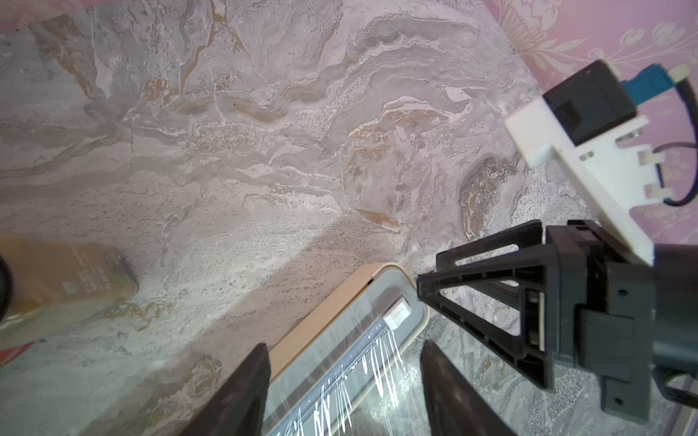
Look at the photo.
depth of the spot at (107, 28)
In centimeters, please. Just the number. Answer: 22.0
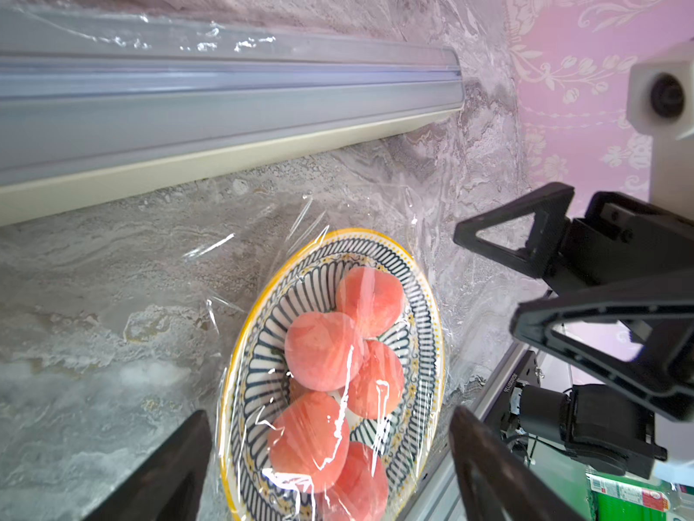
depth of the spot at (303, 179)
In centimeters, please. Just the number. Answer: 22.4
